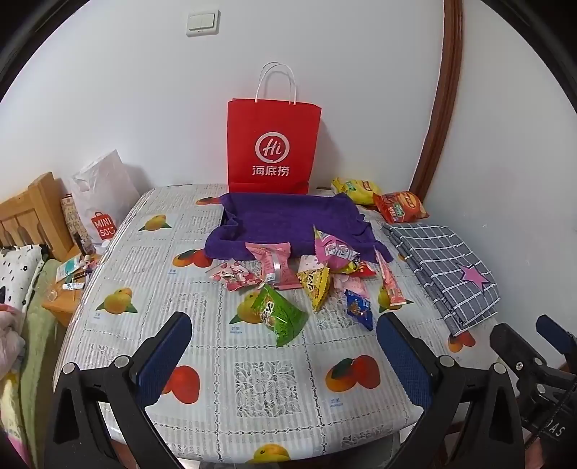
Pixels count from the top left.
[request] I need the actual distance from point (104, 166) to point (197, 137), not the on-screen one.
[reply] ~29.3 centimeters
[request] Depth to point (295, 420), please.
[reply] ~20.9 centimeters
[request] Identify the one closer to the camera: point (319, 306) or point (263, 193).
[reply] point (319, 306)
